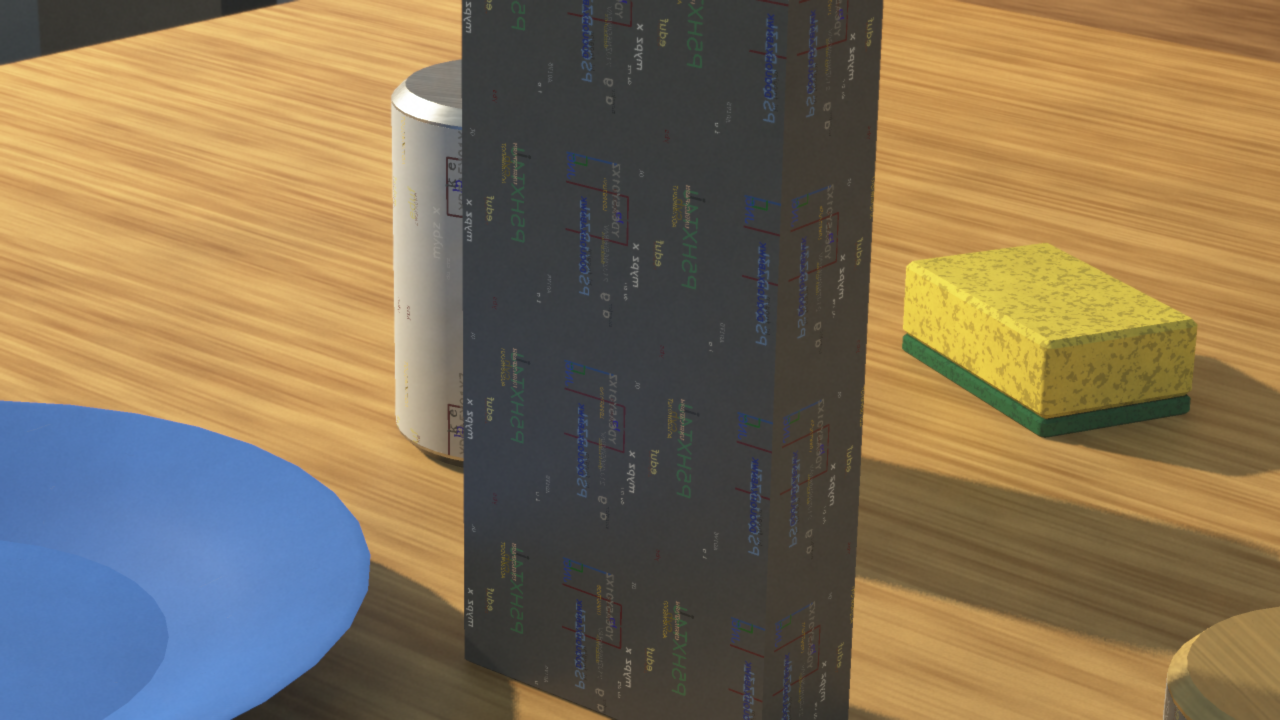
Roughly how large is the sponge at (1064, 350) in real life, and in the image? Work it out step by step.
Physical size ≈ 10.3 cm
Edges: (906, 268), (1185, 413)
Size in the image = √((1185 − 906)² + (413 − 268)²) = 314 px
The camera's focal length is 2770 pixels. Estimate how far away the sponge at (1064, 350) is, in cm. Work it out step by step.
Depth = focal length × physical size / size in the image = 2770 × 10.3 / 314 = 90.9 cm
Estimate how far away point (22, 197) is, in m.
1.069
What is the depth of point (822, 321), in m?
0.624
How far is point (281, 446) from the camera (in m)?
0.836
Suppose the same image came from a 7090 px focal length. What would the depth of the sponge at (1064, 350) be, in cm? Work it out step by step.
Depth = focal length × physical size / size in the image = 7090 × 10.3 / 314 = 232.6 cm
